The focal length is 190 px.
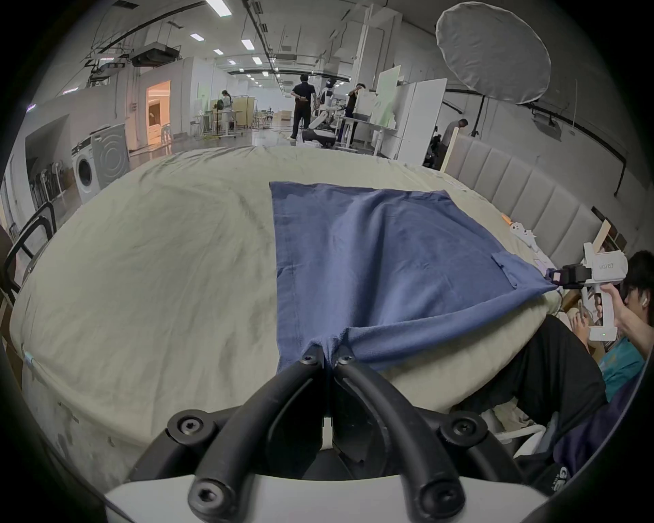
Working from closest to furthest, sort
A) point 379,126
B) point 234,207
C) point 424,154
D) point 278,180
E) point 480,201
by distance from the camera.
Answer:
1. point 234,207
2. point 278,180
3. point 480,201
4. point 424,154
5. point 379,126

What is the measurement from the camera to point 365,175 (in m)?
0.626

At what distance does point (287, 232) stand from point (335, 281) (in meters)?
0.115

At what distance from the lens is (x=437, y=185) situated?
79.1cm

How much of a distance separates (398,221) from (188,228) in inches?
15.77

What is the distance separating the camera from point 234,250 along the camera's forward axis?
0.247m

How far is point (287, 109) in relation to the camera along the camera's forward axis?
525.4 cm

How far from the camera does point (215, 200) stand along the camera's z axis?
0.345 meters

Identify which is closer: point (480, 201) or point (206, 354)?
point (206, 354)

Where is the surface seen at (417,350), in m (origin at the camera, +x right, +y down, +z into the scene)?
(0.088, 0.087, 0.165)

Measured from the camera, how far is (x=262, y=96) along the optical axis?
474.9 cm

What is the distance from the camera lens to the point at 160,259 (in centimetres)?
20.9

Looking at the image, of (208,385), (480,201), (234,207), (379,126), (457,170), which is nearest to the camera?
(208,385)

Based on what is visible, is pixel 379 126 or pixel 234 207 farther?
pixel 379 126

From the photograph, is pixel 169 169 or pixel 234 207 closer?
pixel 234 207

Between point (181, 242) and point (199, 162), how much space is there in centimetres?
55.4

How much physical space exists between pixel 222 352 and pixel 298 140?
15.277ft

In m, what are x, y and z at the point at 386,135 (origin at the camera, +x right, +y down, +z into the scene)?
(1.302, -2.817, 3.580)

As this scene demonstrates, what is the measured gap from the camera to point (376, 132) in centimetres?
378.7

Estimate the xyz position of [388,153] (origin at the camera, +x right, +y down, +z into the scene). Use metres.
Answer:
(1.294, -2.314, 3.587)

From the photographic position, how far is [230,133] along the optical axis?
4.310m

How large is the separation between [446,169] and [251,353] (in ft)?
5.133

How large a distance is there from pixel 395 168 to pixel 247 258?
2.915 ft
